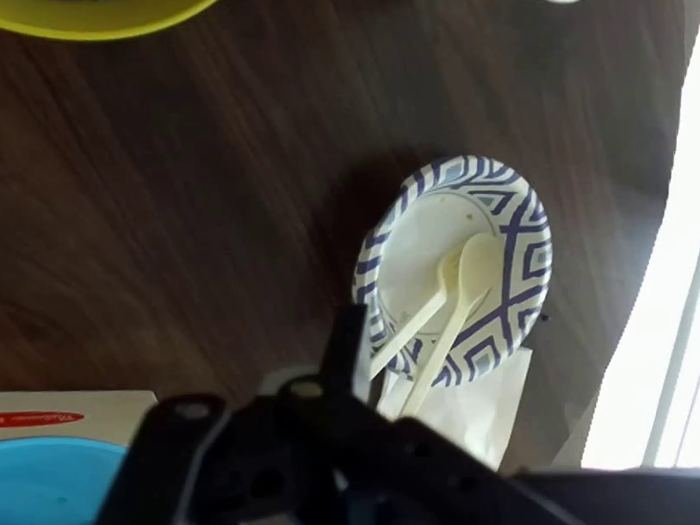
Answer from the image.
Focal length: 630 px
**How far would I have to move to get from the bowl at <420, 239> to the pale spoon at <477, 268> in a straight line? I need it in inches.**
approx. 1.9 in

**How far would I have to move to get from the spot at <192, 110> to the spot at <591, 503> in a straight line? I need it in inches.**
approx. 11.7 in

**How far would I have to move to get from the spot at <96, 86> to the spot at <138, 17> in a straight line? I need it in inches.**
approx. 2.6 in

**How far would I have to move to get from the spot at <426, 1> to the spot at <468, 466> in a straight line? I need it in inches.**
approx. 13.8 in

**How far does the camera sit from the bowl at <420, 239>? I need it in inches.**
approx. 16.5 in

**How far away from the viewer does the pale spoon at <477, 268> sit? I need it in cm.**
approx. 43.3 cm

